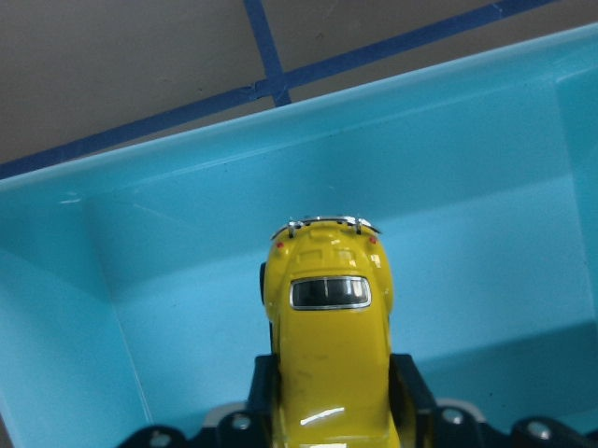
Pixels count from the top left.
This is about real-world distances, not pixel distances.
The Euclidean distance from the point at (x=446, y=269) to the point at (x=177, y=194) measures 17.5 centimeters.
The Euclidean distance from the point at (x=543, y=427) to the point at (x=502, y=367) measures 19.8 centimeters.
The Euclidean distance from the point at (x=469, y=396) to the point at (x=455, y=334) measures 4.4 centimeters.
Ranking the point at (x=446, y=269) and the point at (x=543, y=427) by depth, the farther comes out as the point at (x=446, y=269).
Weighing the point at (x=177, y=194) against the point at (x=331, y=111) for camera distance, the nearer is the point at (x=331, y=111).
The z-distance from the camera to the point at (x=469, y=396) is 28.5 centimeters.
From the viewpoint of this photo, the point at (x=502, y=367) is 28.3 centimeters away.
